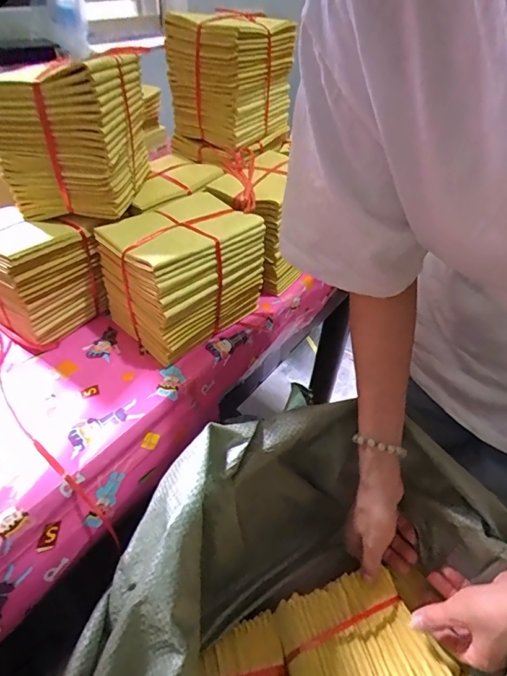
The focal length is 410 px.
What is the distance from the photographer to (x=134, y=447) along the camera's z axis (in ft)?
1.444

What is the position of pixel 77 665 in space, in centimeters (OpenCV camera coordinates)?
(-14.4, 26.7, 34.0)

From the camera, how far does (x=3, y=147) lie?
42.2 centimetres

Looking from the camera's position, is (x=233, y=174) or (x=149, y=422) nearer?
(x=149, y=422)

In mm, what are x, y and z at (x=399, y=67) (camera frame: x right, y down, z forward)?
(84, -156, 232)

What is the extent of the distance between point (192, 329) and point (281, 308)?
0.160m

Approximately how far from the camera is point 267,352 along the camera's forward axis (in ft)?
1.996

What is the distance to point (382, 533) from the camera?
43.4cm

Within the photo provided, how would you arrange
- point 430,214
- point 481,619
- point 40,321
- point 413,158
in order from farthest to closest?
point 40,321 → point 481,619 → point 430,214 → point 413,158

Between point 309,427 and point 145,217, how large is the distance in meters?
0.321

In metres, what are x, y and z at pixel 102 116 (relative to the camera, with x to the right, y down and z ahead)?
(-0.148, -0.217, 0.392)

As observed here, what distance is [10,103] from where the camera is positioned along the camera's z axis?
383 millimetres

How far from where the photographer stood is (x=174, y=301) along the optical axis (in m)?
0.431

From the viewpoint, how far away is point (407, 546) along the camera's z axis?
0.474 metres

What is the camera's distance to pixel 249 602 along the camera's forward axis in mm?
448

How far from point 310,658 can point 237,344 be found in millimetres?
338

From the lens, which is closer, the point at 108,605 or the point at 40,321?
the point at 108,605

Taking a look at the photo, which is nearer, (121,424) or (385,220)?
(385,220)

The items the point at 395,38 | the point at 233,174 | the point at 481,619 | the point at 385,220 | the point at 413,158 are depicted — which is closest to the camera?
the point at 395,38

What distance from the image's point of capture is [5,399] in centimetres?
45.1

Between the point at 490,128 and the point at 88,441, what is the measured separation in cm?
41.5

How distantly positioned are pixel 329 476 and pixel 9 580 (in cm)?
36.4
